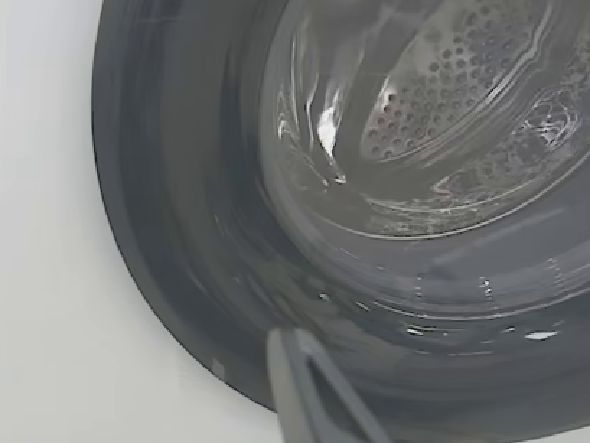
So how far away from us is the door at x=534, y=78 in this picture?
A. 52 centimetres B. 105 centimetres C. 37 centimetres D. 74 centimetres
A. 52 centimetres
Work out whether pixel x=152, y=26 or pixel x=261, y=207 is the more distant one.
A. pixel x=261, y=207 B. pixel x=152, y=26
A. pixel x=261, y=207
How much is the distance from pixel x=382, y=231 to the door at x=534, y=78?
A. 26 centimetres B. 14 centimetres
B. 14 centimetres
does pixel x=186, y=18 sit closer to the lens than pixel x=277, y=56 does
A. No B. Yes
B. Yes
